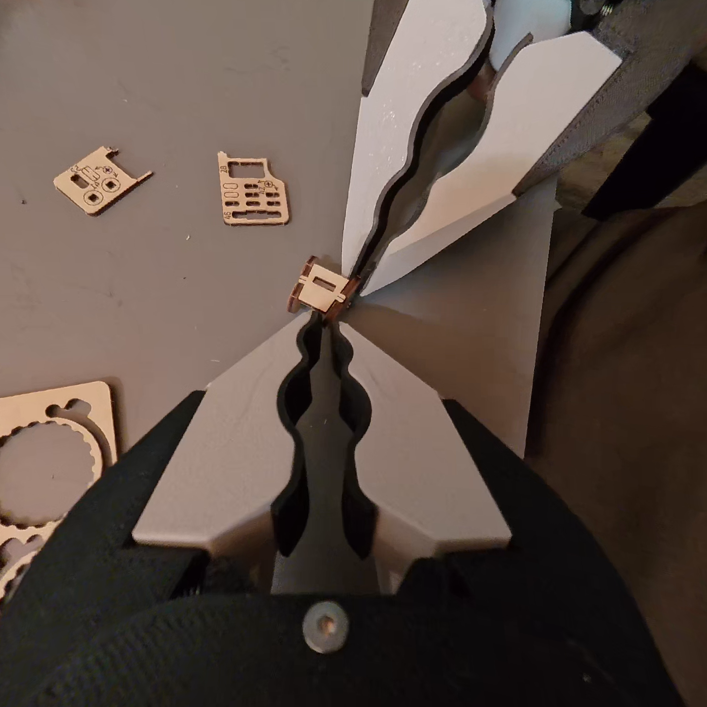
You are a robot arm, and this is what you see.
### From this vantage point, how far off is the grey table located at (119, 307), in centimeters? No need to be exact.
about 15 centimeters

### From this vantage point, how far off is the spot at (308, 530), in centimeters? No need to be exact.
about 14 centimeters

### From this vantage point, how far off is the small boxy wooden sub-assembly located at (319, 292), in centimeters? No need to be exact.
about 15 centimeters

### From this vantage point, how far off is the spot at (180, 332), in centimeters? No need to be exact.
about 15 centimeters

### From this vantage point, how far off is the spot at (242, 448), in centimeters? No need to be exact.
about 8 centimeters

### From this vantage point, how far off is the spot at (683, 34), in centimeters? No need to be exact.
about 11 centimeters

